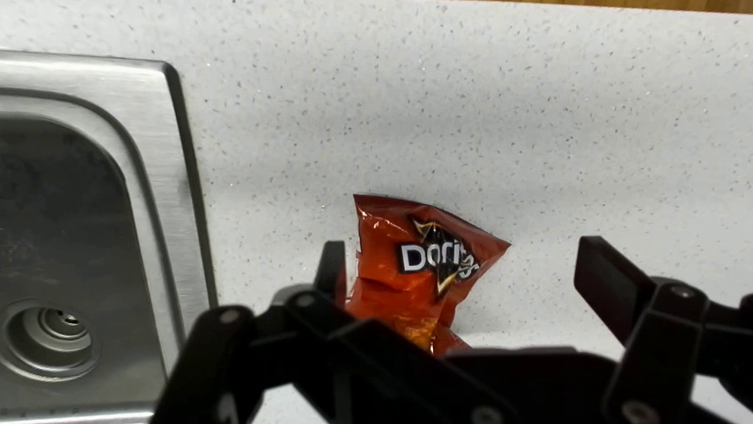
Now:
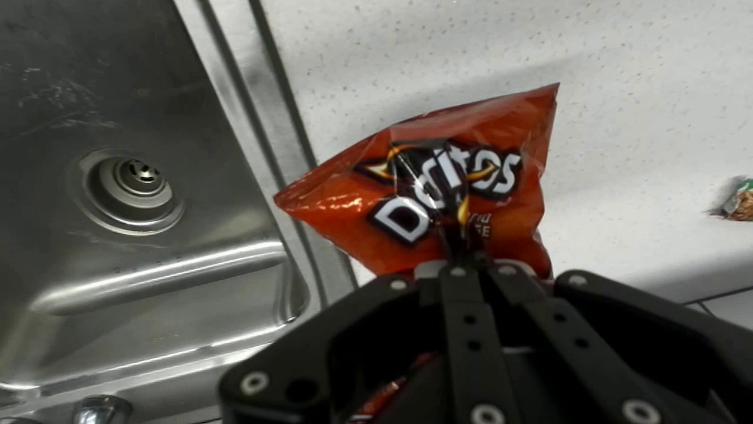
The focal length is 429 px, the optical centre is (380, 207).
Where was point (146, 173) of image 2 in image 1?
[72, 316]
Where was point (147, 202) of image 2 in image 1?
[63, 347]
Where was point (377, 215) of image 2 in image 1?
moved
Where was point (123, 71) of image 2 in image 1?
[82, 243]
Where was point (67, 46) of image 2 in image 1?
[37, 216]
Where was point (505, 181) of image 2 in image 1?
moved
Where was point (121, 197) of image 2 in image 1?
[39, 339]
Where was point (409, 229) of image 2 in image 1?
moved
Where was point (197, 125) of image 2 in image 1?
[136, 297]
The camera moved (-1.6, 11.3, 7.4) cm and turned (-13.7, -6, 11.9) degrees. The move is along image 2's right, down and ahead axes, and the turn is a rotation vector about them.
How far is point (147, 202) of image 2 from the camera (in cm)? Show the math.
Same point in image 1: (63, 347)
Lens distortion: small
With the camera's turn undone = (63, 347) rotated by (13.7, 6, -11.9) degrees = (164, 285)
Disparity in y = 285 - 202 = 83 px
Pixels from centre = 285 - 207 = 78 px
Depth = (focal length × move down - pixels from centre × move ahead) / disparity = (429 × 11.3 - 78 × 7.4) / 83 = (4847.7 - 577.2) / 83 = 4270.5 / 83 = 51.5 cm
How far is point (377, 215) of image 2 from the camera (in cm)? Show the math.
Same point in image 1: it moved, so can't triangulate
Estimated depth ≈ 14.8 cm
